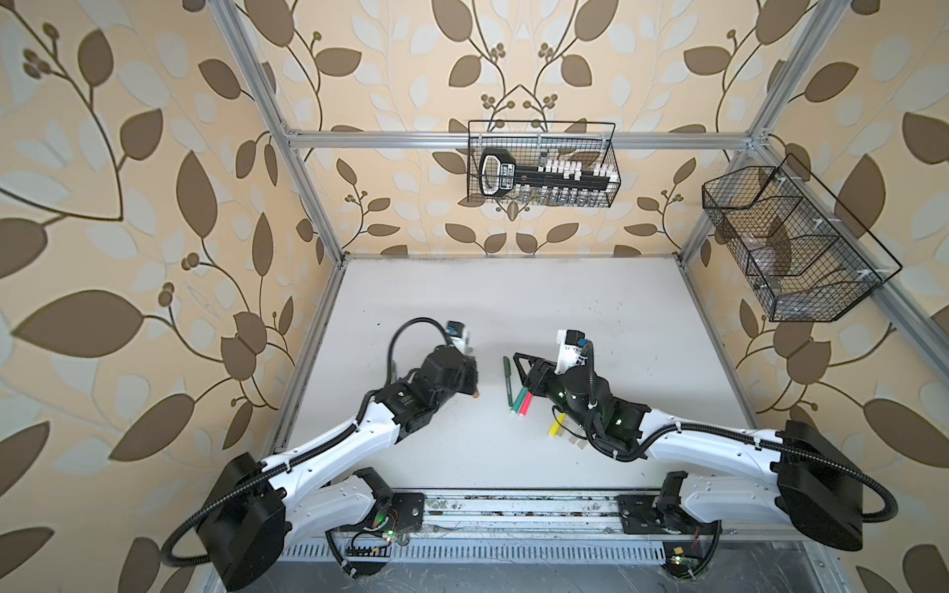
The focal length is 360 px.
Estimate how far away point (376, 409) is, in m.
0.561
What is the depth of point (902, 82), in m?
0.609
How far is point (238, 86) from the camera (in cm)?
80.2
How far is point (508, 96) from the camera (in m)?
0.865
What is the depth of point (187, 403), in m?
0.671
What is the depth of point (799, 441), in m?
0.441
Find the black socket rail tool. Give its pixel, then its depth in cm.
(554, 182), 84.4 cm
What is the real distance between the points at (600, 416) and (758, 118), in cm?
84.0
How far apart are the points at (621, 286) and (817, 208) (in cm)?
50.3
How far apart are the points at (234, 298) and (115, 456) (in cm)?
33.9
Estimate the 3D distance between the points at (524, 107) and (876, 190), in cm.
69.9
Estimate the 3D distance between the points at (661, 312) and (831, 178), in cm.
48.9
